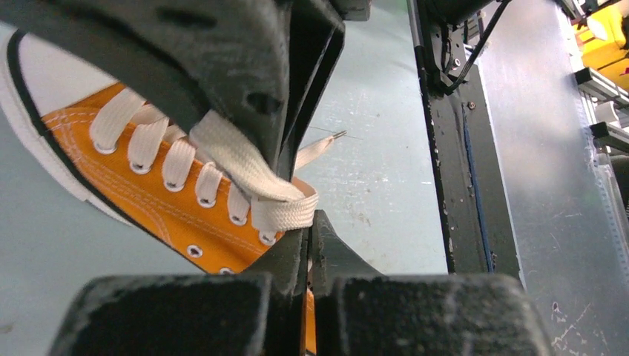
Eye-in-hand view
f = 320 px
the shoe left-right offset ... left: 8.8 cm
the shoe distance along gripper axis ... 2.0 cm
